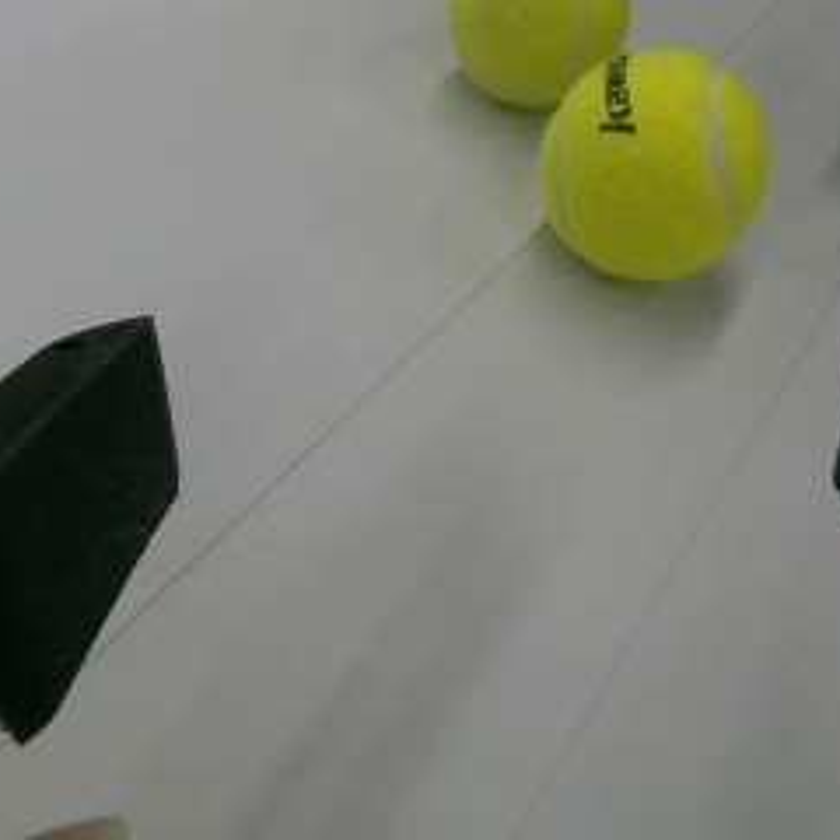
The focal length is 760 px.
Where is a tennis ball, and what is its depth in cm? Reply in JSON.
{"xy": [656, 152], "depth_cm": 19.8}
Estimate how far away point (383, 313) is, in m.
0.224
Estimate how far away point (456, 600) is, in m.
0.177
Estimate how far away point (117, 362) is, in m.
0.083
